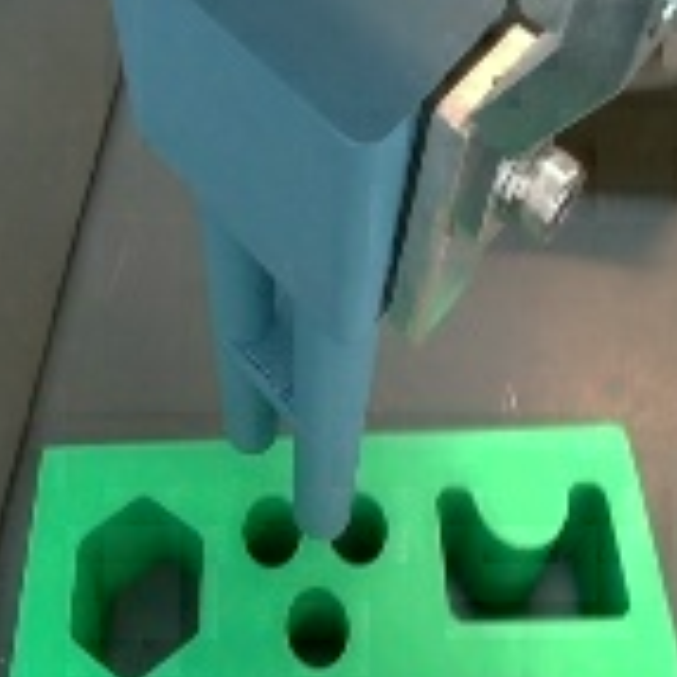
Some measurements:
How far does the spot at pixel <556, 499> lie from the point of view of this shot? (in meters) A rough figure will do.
0.29 meters
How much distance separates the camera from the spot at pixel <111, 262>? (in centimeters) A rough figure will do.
39 centimeters
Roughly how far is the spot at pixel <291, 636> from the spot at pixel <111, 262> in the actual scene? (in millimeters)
194 millimeters
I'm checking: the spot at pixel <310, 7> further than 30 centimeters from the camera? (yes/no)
No
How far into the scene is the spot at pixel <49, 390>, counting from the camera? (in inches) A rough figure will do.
14 inches
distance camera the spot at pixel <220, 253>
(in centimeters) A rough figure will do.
19 centimeters
